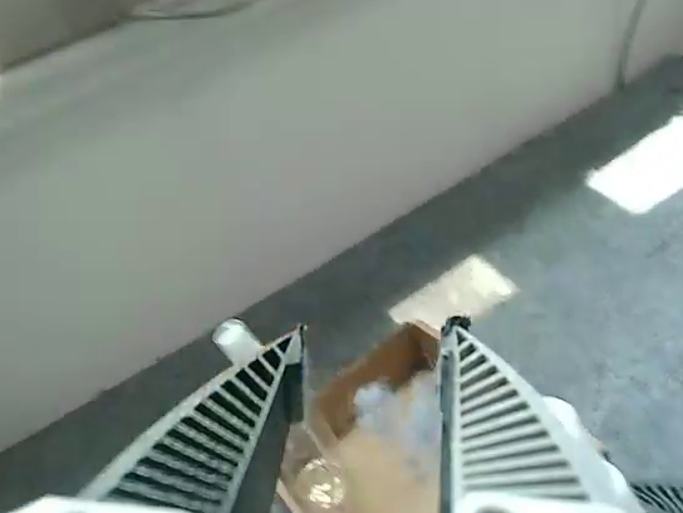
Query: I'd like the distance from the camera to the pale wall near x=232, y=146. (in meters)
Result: 0.472 m.
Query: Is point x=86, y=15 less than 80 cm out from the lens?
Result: Yes.
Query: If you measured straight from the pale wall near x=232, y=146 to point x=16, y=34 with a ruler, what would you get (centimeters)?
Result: 17.8 cm.
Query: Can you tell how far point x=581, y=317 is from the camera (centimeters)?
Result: 42.9 cm.
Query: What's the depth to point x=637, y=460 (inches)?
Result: 13.3 in.
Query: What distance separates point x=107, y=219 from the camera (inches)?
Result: 17.5 in.
